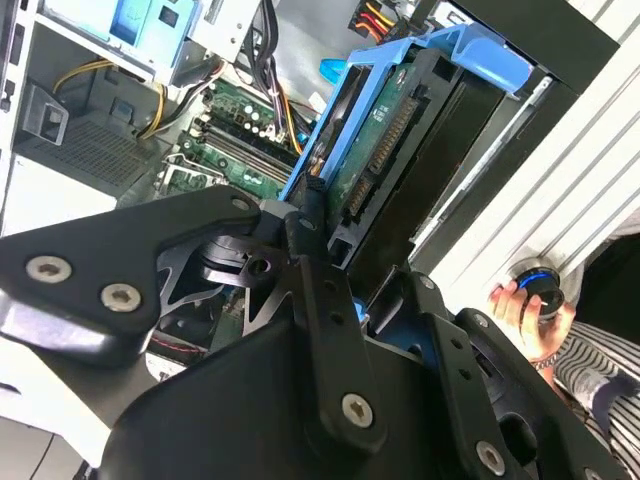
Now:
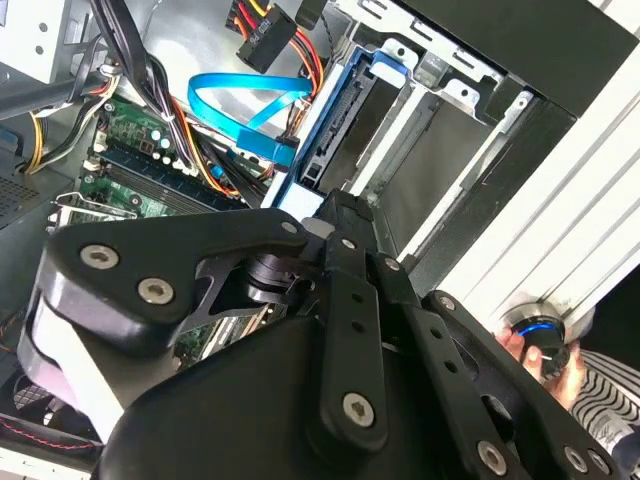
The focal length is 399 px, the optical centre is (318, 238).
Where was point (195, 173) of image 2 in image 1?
[280, 139]
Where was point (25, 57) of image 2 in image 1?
[222, 44]
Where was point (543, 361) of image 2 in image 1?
[542, 306]
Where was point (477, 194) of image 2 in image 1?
[513, 146]
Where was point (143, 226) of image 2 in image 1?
on the gripper
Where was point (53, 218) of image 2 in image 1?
[161, 175]
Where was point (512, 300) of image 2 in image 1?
[517, 255]
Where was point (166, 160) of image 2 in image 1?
[255, 129]
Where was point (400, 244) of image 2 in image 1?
[444, 193]
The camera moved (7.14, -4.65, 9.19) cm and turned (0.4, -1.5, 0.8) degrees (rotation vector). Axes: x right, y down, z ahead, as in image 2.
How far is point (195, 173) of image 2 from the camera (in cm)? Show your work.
Match in image 1: (280, 139)
Lens distortion: small
Without the rotation = (280, 139) rotated by (-0.4, 1.5, -0.8) degrees = (289, 143)
Disparity in x = 289 − 195 = 94 px
Pixels from centre = 289 − 318 = -29 px
Depth = (focal length × move right − pixels from centre × move ahead) ÷ disparity = (399 × 7.14 − (-29) × 9.19) ÷ 94 = (2848.86 − (-266.51)) ÷ 94 = 3115.37 ÷ 94 = 33.1 cm
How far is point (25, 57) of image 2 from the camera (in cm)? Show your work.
Match in image 1: (222, 44)
Lens distortion: small
Without the rotation = (222, 44) rotated by (-0.4, 1.5, -0.8) degrees = (231, 50)
Disparity in x = 231 − 25 = 206 px
Pixels from centre = 231 − 318 = -87 px
Depth = (focal length × move right − pixels from centre × move ahead) ÷ disparity = (399 × 7.14 − (-87) × 9.19) ÷ 206 = (2848.86 − (-799.53)) ÷ 206 = 3648.39 ÷ 206 = 17.7 cm
